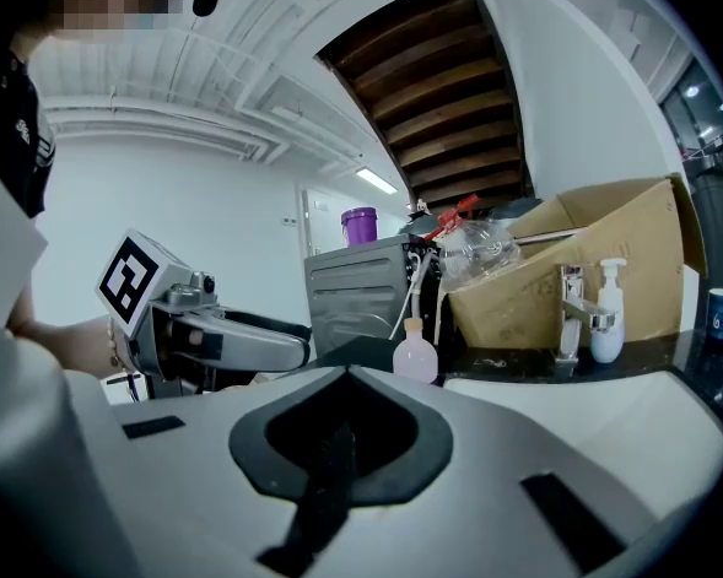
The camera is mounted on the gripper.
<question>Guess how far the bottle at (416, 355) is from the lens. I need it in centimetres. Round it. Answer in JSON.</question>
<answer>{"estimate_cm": 29}</answer>
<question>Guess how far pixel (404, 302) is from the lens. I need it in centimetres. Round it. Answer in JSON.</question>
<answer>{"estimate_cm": 58}</answer>
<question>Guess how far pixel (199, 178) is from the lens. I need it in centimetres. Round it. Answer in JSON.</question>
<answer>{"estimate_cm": 129}</answer>
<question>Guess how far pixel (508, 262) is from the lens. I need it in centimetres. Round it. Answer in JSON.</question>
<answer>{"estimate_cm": 42}</answer>
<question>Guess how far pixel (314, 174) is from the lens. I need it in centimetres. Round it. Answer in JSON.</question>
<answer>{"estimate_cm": 250}</answer>
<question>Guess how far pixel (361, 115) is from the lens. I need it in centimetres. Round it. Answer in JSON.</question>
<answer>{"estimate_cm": 149}</answer>
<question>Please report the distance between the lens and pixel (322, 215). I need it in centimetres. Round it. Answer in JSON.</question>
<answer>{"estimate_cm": 261}</answer>
